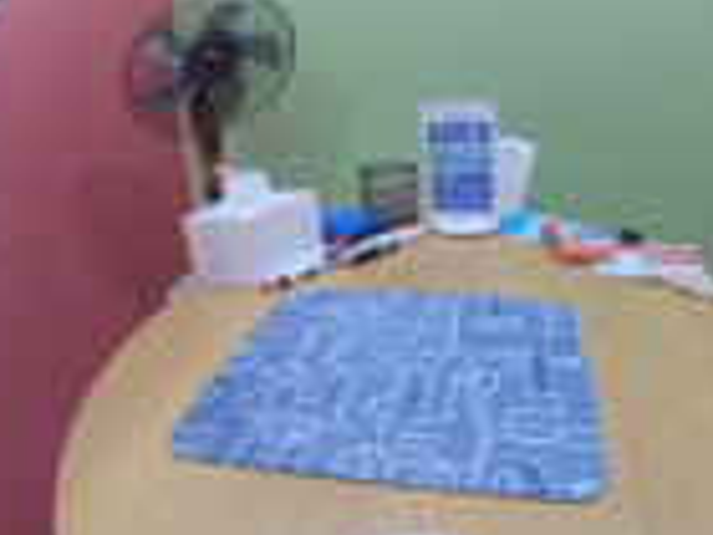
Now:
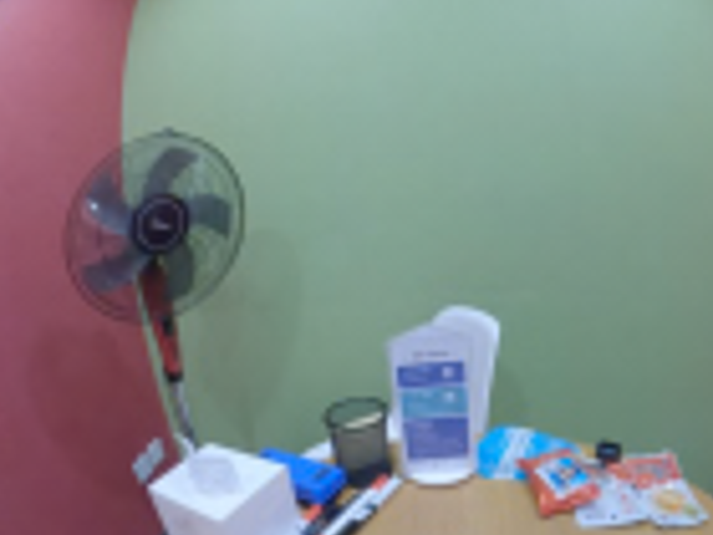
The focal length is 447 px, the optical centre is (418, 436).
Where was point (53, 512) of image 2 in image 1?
[82, 332]
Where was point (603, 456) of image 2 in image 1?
[625, 238]
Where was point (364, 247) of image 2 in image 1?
[409, 87]
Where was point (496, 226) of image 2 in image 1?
[538, 77]
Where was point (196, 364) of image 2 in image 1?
hidden
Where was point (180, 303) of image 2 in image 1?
[228, 123]
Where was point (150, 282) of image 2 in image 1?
[199, 110]
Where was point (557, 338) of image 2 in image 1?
[595, 186]
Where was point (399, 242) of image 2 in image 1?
[444, 83]
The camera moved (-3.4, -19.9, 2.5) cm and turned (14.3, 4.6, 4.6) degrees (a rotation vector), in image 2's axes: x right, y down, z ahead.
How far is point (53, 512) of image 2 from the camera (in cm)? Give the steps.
Match in image 1: (82, 332)
Lens distortion: too large to triangulate
Depth ≈ 96.4 cm
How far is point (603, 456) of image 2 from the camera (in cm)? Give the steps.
Match in image 1: (625, 238)
Lens distortion: too large to triangulate
Depth ≈ 63.6 cm
